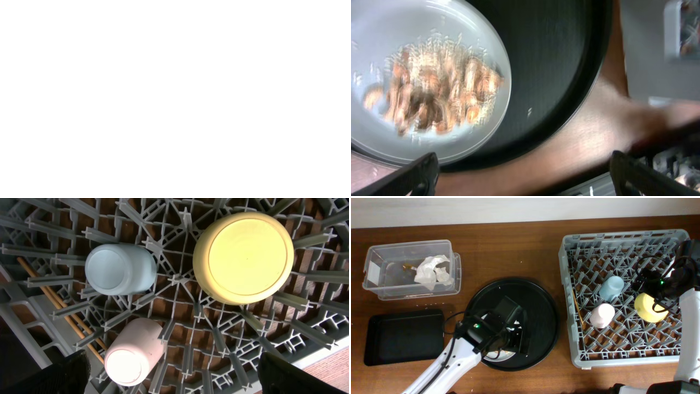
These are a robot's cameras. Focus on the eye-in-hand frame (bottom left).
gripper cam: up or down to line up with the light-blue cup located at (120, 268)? up
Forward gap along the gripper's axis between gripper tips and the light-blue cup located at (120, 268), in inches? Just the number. 4.6
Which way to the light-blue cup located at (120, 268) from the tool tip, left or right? left
